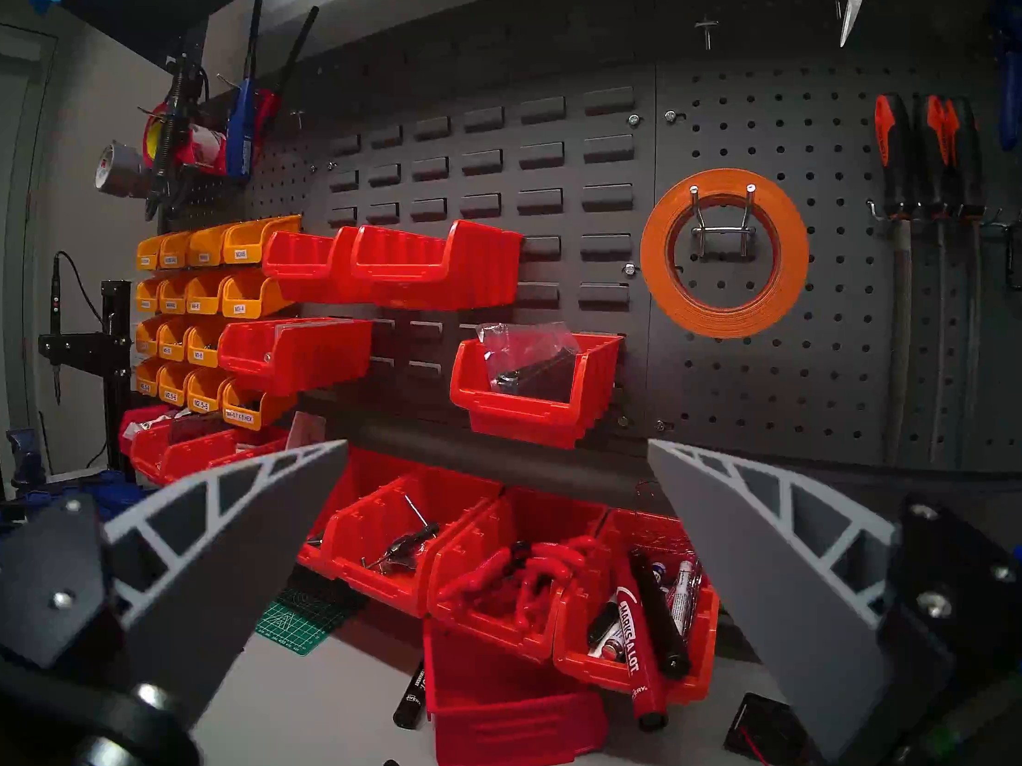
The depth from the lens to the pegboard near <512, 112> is 496 mm.
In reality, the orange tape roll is 111 mm wide.
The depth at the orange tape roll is 296 mm.
